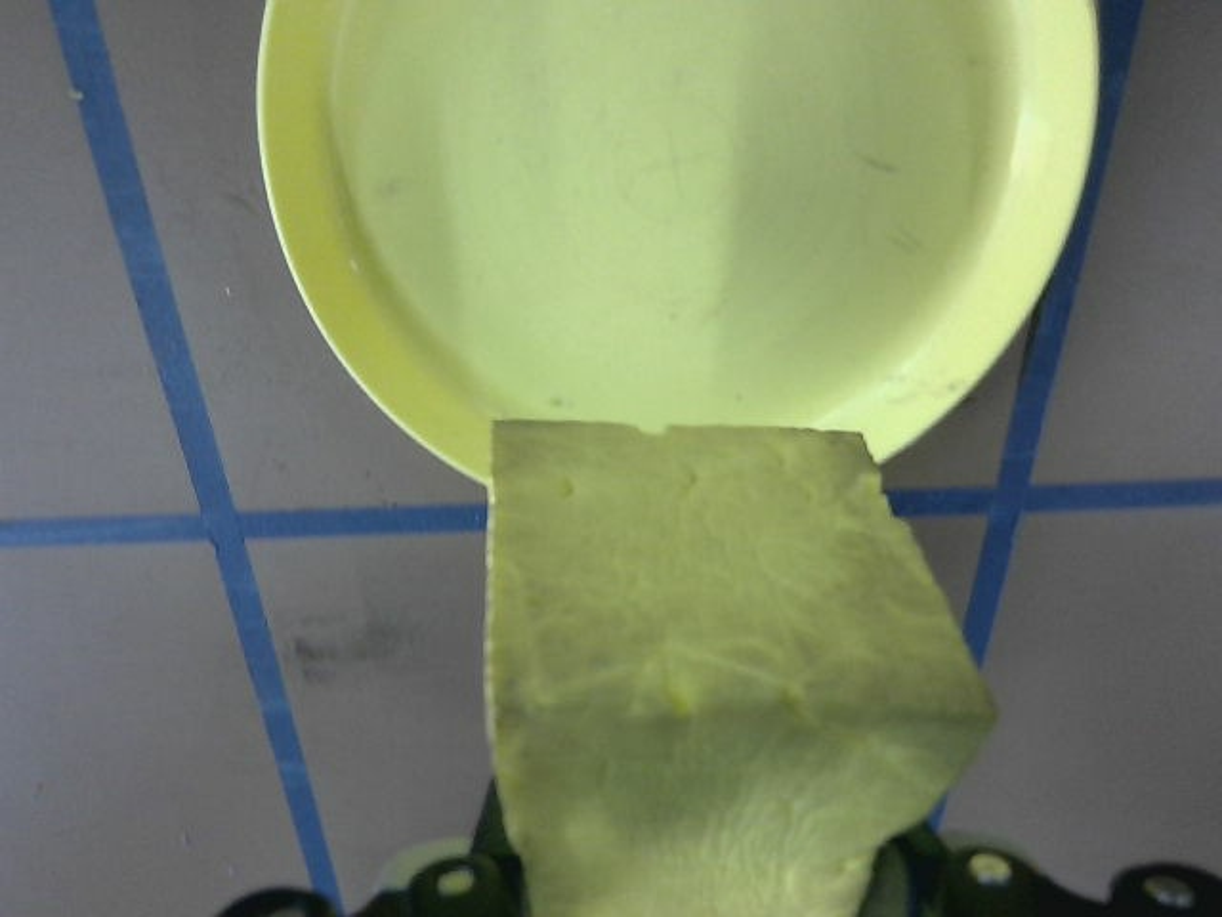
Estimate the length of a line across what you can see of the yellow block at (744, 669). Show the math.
Physical size ~ 6.1 cm
Edge pixels: (485, 669), (976, 669)
Apparent size = 976 - 485 = 491 px
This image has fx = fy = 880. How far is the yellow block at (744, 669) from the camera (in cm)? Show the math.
Distance from the camera = focal length * physical size / apparent size = 880 * 6.1 / 491 = 10.9 cm
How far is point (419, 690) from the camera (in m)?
0.287
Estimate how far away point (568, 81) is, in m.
0.197
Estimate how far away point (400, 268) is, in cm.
21.5
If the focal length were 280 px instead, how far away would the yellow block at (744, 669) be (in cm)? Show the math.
Distance from the camera = focal length * physical size / apparent size = 280 * 6.1 / 491 = 3.5 cm
